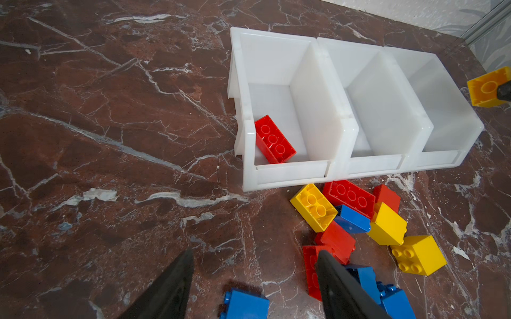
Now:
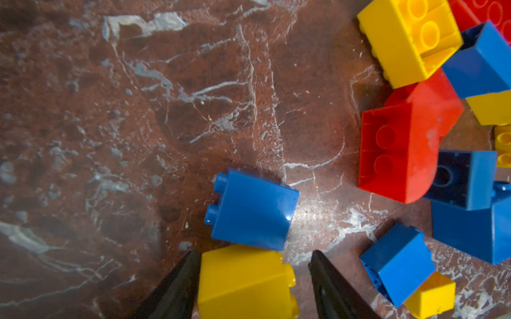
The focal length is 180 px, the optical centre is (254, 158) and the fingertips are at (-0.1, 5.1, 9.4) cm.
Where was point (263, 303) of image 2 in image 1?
out of view
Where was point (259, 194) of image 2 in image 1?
[248, 304]
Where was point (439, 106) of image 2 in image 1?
[336, 243]
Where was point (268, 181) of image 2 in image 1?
[253, 295]
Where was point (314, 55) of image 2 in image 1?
[272, 220]
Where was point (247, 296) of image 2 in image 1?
out of view
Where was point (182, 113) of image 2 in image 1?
[209, 258]
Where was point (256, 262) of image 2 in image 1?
out of view
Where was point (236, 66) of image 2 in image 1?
[235, 231]
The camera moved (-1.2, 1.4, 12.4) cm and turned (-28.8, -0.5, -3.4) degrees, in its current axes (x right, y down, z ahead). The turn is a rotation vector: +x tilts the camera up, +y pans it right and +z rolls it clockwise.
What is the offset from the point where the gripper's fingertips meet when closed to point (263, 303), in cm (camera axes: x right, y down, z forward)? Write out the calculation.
Same point in image 1: out of view, so can't triangulate
Estimated depth ≈ 7.8 cm
Right of the camera ≈ 0.4 cm
Down from the camera ≈ 5.9 cm
Offset = (right, down, depth) - fingertips = (0.4, 5.9, 7.8) - (-0.1, 5.1, 9.4) = (0.5, 0.8, -1.6) cm
Between the fingers? yes
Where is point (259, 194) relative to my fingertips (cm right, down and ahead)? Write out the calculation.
Same point in image 1: (248, 304)
Lens distortion: small
Corrected for the turn = (248, 304) rotated by (28.8, 0.5, 3.4) degrees = (246, 190)
Parallax in x = 246 - 259 = -13 px
Pixels from centre = 246 - 254 = -8 px
Depth = (focal length · move right - pixels from centre · move ahead) / parallax = (180 · (-1.2) - (-8) · 12.4) / (-13) = (-216 - (-99.2)) / (-13) = -116.8 / (-13) = 9.0 cm
Right of the camera = (x - centre x) · depth / focal length = (259 - 254) · 9.0 / 180 = 0.2 cm
Down from the camera = (y - centre y) · depth / focal length = (194 - 158) · 9.0 / 180 = 1.8 cm
Offset = (right, down, depth) - fingertips = (0.2, 1.8, 9.0) - (-0.1, 5.1, 9.4) = (0.3, -3.3, -0.4) cm
Between the fingers? no
